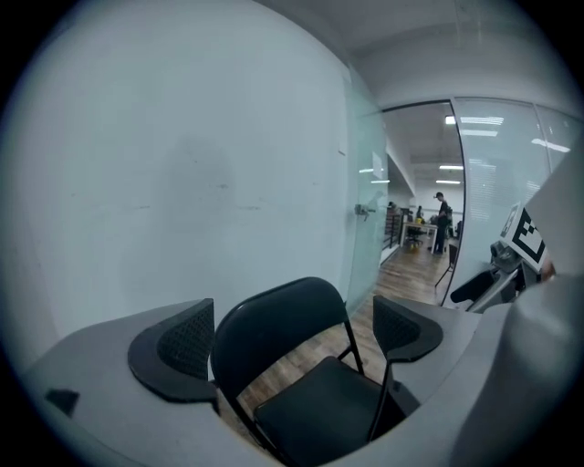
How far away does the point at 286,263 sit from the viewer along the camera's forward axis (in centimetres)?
70.3

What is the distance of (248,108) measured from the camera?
0.444 meters

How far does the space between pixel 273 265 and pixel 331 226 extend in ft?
1.600

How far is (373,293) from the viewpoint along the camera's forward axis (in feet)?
5.011

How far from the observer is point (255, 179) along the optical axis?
535 millimetres

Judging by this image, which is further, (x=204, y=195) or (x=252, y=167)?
(x=252, y=167)

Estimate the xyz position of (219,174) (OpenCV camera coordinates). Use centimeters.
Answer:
(-27.3, -21.4, 44.2)

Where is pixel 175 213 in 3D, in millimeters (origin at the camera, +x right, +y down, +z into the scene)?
(-391, -65, 368)

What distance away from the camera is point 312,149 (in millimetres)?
706

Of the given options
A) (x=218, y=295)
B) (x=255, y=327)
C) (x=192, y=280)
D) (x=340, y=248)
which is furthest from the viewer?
(x=340, y=248)

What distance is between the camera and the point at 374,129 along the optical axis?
3.490 ft

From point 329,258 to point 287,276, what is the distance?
0.377m

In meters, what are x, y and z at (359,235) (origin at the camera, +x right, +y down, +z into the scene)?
(0.495, 0.017, 0.991)

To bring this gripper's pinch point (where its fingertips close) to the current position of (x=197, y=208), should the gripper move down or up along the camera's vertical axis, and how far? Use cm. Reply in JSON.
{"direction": "up", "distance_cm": 14.0}

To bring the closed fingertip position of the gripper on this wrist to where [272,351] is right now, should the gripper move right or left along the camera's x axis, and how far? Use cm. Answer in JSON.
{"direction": "left", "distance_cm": 6.5}

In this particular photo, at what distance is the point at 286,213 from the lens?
2.180 feet

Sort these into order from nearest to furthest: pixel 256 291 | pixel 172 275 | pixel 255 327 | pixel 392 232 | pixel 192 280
pixel 255 327, pixel 172 275, pixel 192 280, pixel 256 291, pixel 392 232

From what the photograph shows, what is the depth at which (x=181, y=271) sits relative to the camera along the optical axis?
397mm

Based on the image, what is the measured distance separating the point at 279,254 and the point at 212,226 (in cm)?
33.4

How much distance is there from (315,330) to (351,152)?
44.78 inches

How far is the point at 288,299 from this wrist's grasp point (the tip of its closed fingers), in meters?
0.269

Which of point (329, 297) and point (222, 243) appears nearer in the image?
point (329, 297)

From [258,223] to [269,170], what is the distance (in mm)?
238

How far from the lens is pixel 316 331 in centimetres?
37.0

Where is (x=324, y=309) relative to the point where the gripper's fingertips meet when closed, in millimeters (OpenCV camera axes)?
(85, 188, 290)

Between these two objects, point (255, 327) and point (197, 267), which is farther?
point (197, 267)

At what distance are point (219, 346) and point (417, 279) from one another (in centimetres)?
266.3
